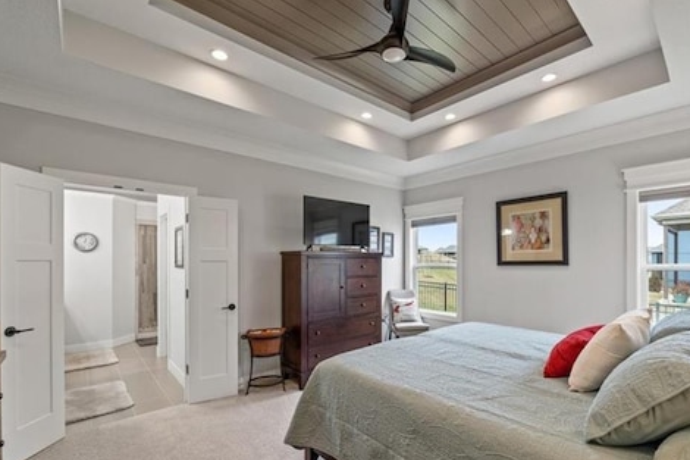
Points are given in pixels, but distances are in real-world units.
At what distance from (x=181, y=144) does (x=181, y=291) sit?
164 cm

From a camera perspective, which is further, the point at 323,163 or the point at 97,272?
the point at 97,272

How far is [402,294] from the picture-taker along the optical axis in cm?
518

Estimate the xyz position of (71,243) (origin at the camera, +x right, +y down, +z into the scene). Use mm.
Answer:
(-4310, 261, 6253)

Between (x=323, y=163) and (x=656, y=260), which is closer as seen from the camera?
(x=656, y=260)

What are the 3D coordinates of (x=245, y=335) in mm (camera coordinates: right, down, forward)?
(-1027, 1143, 3887)

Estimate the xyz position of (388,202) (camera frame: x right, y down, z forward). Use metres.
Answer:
(0.70, -0.40, 5.59)

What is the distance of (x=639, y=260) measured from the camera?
126 inches

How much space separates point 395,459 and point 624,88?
3181 millimetres

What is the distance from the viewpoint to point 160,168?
3728 mm

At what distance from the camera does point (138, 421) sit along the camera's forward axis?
3152 millimetres

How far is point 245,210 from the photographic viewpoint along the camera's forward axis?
4.21 metres

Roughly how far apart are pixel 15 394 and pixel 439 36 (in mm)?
3968

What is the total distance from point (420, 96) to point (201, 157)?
2.34 metres

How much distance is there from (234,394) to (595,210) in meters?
4.18

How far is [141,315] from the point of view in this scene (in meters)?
6.78

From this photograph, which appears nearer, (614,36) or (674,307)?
(614,36)

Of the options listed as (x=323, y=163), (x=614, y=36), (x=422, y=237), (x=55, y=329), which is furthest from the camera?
(x=422, y=237)

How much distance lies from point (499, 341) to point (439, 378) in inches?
39.8

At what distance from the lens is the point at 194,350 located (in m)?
3.61

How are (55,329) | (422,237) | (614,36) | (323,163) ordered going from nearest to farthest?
(614,36) < (55,329) < (323,163) < (422,237)

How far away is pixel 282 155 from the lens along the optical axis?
4.45 meters

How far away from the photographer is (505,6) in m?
2.51
